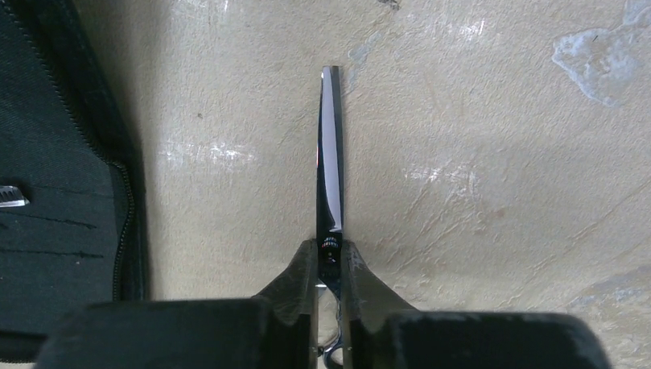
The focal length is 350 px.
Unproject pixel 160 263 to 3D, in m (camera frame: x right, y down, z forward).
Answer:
(-0.075, 0.036, 0.161)

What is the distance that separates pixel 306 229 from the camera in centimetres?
14.9

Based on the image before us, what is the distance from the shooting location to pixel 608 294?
0.501ft

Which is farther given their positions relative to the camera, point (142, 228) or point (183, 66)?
point (142, 228)

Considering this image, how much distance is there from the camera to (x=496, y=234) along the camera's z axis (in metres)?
0.144

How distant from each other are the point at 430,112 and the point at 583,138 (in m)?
0.059

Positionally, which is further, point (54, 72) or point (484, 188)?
point (484, 188)

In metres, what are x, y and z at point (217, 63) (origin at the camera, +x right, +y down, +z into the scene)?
(-0.038, -0.042, 0.124)

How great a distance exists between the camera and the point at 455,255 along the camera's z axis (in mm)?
150

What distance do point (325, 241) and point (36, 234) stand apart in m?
0.124

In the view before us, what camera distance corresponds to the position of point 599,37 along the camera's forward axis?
4.43 inches

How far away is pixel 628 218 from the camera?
13.7 centimetres

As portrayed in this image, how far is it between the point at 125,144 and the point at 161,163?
0.017 meters

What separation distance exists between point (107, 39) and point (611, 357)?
0.262 metres

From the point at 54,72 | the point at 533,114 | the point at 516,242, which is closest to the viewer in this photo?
the point at 54,72

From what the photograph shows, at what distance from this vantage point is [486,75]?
0.393 feet

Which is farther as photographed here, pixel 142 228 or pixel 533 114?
pixel 142 228

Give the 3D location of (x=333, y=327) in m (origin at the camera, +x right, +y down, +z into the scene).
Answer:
(0.002, 0.039, 0.096)

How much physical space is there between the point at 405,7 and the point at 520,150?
67 mm

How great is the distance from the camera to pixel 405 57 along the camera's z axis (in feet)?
0.392

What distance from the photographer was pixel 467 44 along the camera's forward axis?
11.6cm

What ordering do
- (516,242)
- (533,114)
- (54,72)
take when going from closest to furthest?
(54,72)
(533,114)
(516,242)

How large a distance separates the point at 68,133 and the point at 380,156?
0.374ft
